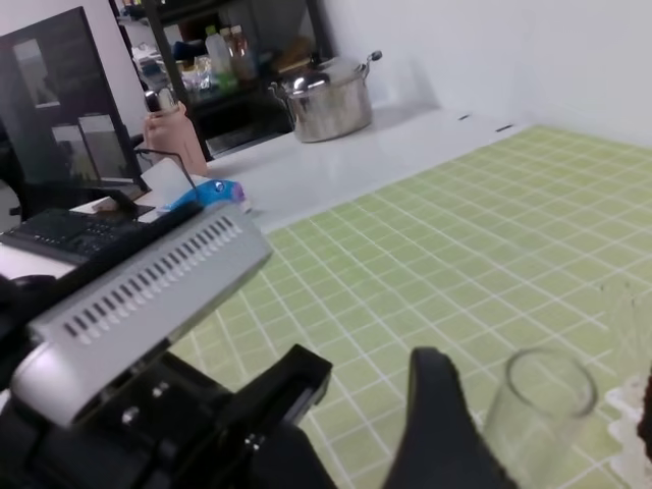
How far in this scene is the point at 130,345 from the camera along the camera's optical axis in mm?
189

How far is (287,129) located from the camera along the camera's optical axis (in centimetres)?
224.2

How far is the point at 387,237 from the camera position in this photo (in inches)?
33.85

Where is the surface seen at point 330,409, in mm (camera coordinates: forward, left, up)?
(568, -14, -135)

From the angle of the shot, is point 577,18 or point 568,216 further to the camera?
point 577,18

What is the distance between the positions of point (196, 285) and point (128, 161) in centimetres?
95.3

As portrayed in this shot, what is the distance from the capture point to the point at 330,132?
1423mm

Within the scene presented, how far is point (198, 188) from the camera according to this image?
44.01 inches

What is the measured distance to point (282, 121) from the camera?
2358 mm

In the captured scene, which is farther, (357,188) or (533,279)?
(357,188)

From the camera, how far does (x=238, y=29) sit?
6.094ft

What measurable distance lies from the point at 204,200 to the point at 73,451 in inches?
35.69

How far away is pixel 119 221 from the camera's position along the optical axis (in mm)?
1236

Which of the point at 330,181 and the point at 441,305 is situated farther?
the point at 330,181

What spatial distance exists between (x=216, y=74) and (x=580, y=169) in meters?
1.316

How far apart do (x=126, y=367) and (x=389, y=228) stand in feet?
2.358

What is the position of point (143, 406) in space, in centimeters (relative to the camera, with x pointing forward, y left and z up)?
(22.0, 6.1, -5.1)

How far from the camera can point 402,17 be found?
56.01 inches

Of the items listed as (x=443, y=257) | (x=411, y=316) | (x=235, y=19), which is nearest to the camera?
(x=411, y=316)

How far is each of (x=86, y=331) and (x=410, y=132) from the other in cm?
118.5

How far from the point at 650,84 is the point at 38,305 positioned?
888 millimetres

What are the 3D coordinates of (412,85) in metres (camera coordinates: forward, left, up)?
(1.494, -0.231, 0.425)

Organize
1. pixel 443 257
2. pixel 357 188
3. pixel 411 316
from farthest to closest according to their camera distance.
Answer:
pixel 357 188
pixel 443 257
pixel 411 316
